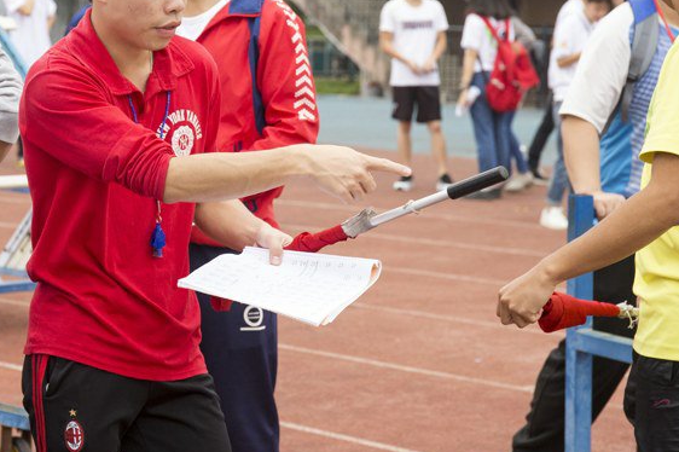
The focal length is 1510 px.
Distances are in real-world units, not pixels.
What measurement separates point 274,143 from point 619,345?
1241 millimetres

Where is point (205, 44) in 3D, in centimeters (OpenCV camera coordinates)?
(-39, -53, 439)

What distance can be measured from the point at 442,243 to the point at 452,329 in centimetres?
282

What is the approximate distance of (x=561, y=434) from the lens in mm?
5277

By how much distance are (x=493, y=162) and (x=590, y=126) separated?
8.27 m

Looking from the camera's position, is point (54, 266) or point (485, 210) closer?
point (54, 266)

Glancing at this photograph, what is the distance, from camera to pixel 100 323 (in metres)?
3.40

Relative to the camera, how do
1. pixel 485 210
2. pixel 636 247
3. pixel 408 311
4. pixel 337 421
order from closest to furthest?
pixel 636 247 → pixel 337 421 → pixel 408 311 → pixel 485 210

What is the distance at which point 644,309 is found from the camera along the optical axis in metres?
3.69

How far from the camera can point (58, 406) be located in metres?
3.41

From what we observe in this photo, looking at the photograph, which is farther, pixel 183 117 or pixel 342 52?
pixel 342 52

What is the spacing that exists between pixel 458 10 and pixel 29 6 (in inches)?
549

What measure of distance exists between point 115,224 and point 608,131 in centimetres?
232

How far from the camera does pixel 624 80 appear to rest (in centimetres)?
500

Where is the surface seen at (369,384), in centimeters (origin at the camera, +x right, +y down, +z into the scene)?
(14, 75, 722)

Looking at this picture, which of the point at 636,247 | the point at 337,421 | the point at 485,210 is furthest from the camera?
the point at 485,210

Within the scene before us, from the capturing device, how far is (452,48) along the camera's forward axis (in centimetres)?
2580

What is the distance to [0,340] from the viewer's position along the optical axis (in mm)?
7900

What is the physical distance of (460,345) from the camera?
8069mm

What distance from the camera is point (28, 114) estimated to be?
340 centimetres

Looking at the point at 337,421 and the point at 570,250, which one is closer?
the point at 570,250

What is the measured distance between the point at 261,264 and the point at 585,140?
1.84 meters

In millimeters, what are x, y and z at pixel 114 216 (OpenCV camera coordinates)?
(-511, -20, 3396)
